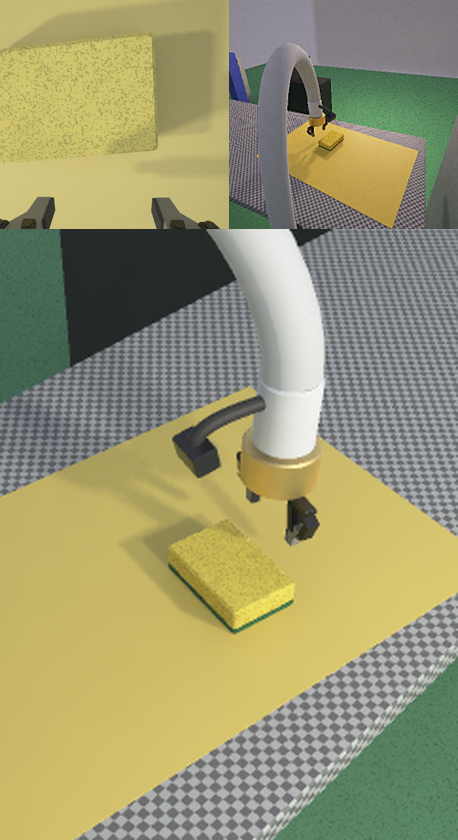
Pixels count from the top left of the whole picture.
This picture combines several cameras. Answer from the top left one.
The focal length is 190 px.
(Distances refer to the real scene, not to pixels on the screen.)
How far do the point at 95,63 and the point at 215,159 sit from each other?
0.122m

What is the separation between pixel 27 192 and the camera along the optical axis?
15.8 centimetres

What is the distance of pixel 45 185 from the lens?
15.7 cm

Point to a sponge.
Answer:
[68, 98]

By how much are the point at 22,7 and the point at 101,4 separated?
5.3cm

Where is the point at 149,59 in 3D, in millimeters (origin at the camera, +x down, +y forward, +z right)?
(-31, 109, 19)

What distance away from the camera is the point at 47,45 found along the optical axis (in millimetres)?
106

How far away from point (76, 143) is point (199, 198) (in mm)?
118

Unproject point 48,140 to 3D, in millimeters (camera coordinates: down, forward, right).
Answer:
(16, 118, -42)

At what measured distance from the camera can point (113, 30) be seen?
132mm

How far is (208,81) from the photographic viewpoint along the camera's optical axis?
5.65 inches

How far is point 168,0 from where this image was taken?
129 mm

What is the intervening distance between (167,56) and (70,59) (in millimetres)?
69

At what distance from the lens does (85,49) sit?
10.6cm

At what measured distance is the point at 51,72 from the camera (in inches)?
4.26
